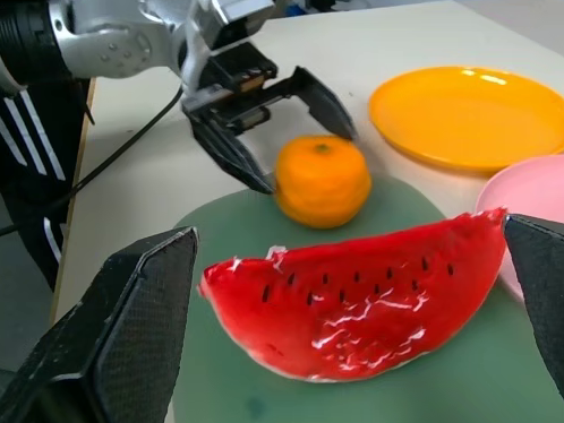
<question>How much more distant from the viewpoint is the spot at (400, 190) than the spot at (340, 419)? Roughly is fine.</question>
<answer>The spot at (400, 190) is farther by 0.14 metres.</answer>
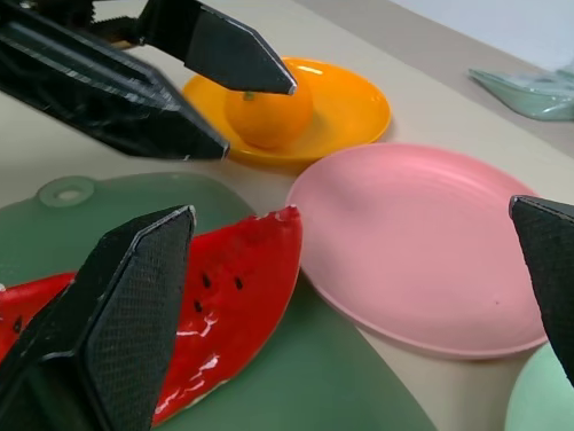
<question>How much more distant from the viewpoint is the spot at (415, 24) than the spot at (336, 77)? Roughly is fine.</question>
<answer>The spot at (415, 24) is farther by 0.23 metres.</answer>
